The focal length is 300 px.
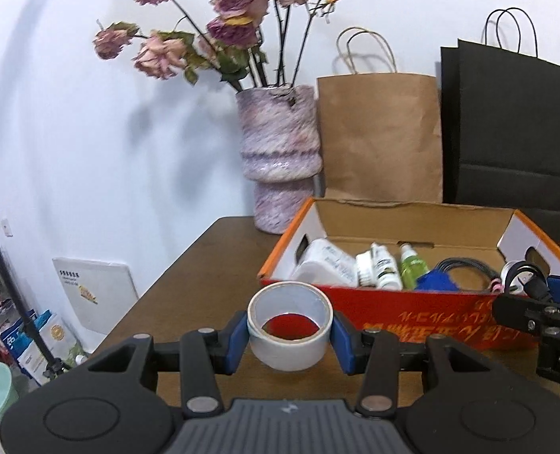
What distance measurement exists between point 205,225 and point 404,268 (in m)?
0.47

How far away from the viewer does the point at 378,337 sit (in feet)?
0.32

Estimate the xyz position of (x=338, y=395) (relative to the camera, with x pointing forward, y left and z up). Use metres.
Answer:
(0.207, -0.046, -0.134)

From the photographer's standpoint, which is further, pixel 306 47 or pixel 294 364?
pixel 306 47

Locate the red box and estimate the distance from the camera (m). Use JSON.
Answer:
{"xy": [412, 317], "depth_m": 0.220}

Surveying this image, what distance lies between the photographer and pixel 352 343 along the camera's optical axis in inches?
4.14

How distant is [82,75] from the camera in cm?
58.4

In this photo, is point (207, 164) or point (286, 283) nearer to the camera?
point (286, 283)

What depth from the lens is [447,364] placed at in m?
0.07

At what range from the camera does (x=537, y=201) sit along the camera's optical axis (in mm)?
367

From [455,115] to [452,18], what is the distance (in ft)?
0.73

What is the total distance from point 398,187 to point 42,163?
102.3cm

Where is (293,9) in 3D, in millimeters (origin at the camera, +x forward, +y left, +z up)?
(451, -21, 412)

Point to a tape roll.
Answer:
(290, 324)

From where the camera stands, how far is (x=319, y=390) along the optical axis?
0.21 metres

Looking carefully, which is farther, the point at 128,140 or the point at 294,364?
the point at 128,140

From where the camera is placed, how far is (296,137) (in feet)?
1.43

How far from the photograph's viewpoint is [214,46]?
16.23 inches

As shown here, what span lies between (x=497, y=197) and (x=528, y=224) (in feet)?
0.30
